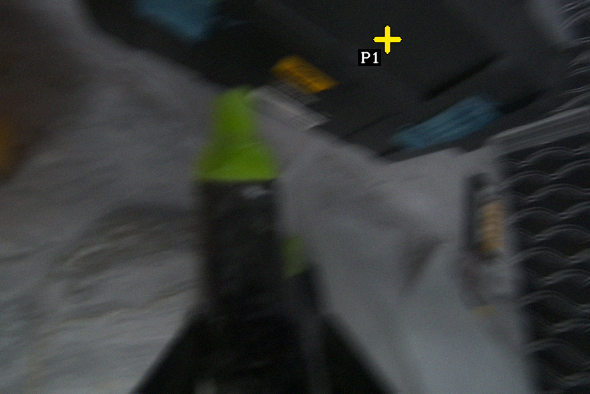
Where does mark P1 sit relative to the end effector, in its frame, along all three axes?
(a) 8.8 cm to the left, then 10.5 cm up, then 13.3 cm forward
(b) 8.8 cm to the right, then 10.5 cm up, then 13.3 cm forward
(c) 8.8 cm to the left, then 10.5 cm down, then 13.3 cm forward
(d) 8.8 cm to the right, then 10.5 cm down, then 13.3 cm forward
b
